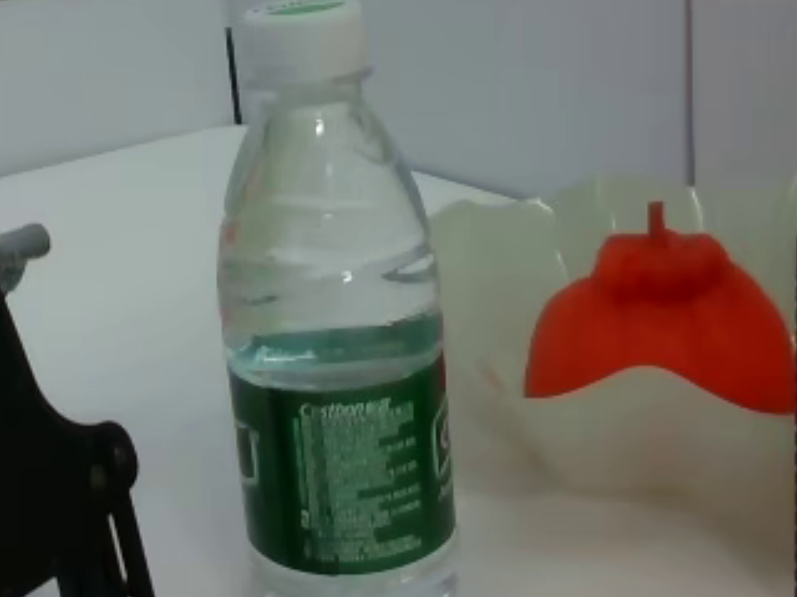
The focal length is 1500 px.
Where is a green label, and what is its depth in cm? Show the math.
Position in the image: (342, 468)
Edge pixels: (243, 479), (449, 462)
Apparent span = √((449 - 243)² + (479 - 462)²) = 207 px
Real span ≈ 5.7 cm
Distance from the camera = focal length · real span / apparent span = 1500 · 5.7 / 207 = 41.3 cm
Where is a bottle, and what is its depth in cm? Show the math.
Position in the image: (325, 252)
Edge pixels: (226, 339), (439, 318)
Apparent span = √((439 - 226)² + (339 - 318)²) = 214 px
Real span ≈ 5.8 cm
Distance from the camera = focal length · real span / apparent span = 1500 · 5.8 / 214 = 40.7 cm
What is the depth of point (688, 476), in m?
0.470
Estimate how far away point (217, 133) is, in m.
1.040
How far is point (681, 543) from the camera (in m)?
0.463
